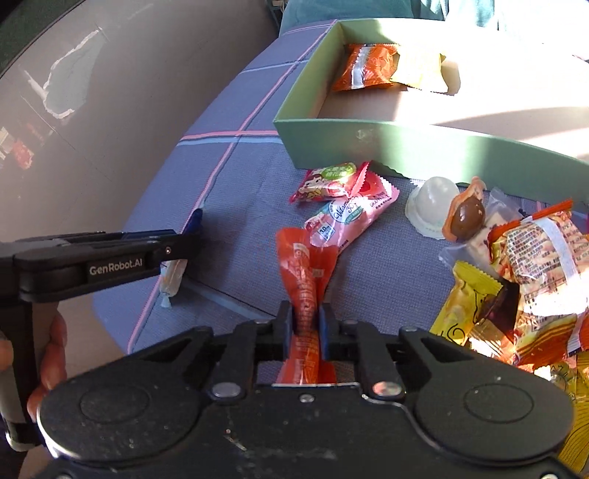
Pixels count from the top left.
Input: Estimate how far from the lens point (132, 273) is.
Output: 12 cm
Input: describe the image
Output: A black gripper is over a blue striped cloth scattered with colorful snack or candy packets, with an open-topped container behind them.
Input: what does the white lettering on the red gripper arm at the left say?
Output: The arm is black; it reads GenRobot.AI.
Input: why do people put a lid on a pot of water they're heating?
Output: The lid traps heat so the water boils faster.
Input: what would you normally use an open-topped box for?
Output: It's used to hold or store loose items in one place.
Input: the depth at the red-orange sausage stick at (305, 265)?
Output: 14 cm
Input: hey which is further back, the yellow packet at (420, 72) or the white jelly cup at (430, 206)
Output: the yellow packet
